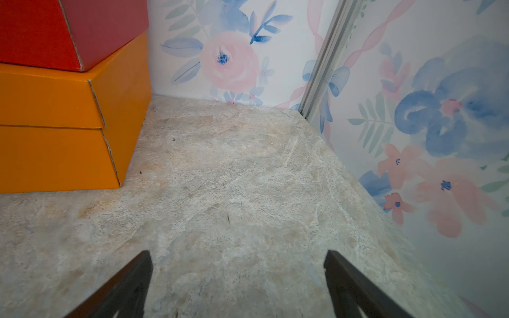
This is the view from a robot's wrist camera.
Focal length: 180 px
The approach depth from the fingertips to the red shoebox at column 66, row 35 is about 8 cm.
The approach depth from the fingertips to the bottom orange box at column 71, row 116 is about 8 cm.
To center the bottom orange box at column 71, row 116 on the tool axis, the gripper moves 14 cm left and 5 cm up.
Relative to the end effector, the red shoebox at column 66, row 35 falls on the left.
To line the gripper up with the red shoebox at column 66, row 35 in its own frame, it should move 12 cm left and 10 cm up.
